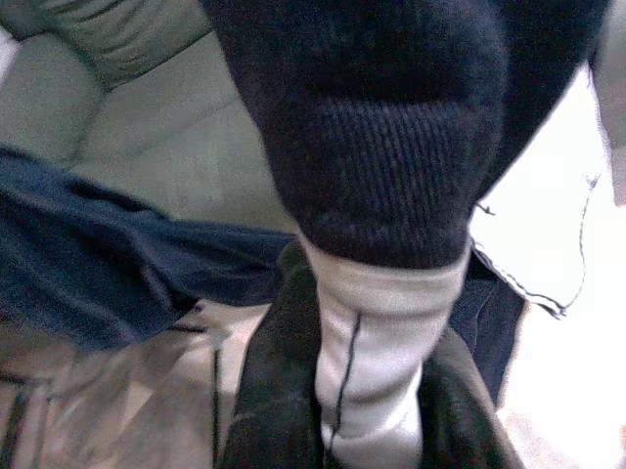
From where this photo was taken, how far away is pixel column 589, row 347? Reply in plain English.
In camera coordinates, pixel column 589, row 347 has a depth of 619 millimeters.
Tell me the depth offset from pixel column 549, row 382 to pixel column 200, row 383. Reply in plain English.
The range offset of pixel column 200, row 383 beyond pixel column 549, row 382 is 219 millimeters.
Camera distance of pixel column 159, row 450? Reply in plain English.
From the lens, pixel column 159, row 450 is about 818 millimeters away.
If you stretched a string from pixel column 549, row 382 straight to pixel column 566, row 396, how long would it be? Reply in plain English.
A straight line from pixel column 549, row 382 to pixel column 566, row 396 would be 28 millimeters long.
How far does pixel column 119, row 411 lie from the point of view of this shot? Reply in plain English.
In this image, the depth of pixel column 119, row 411 is roughly 904 millimeters.
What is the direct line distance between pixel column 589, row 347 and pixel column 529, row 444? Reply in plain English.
The real-world distance between pixel column 589, row 347 and pixel column 529, row 444 is approximately 178 millimeters.
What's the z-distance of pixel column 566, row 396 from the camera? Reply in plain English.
Pixel column 566, row 396 is at a depth of 610 millimeters.
